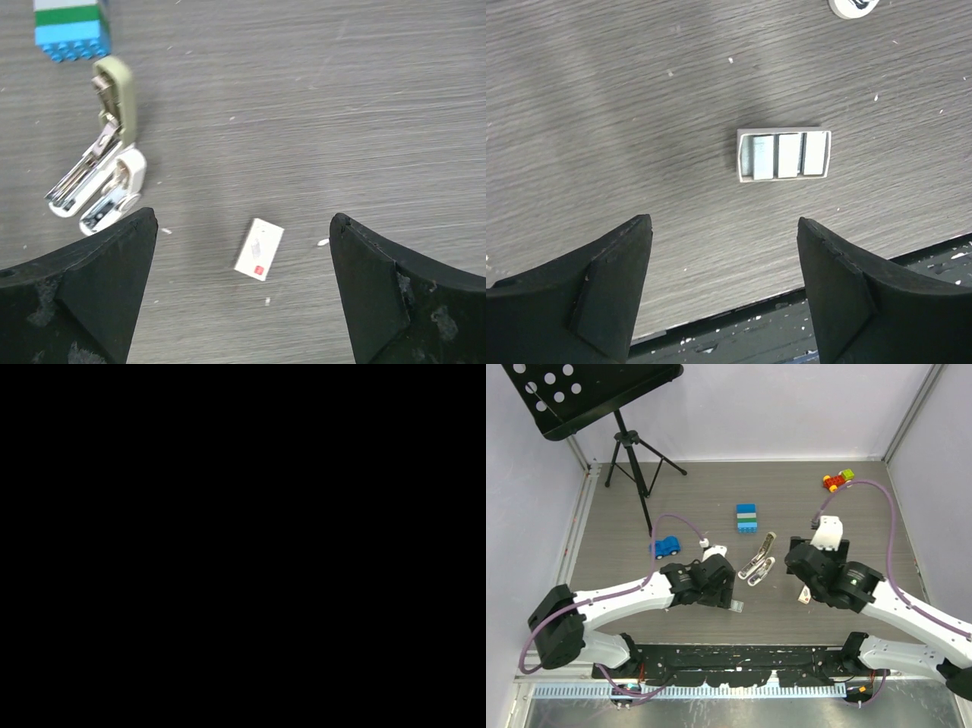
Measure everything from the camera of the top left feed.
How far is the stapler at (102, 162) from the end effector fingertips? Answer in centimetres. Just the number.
21.9
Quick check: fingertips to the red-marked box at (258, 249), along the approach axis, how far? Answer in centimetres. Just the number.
7.0
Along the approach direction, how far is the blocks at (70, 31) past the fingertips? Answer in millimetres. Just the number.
246
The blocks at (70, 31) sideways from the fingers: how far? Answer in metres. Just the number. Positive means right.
-0.177
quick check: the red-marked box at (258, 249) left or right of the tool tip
right
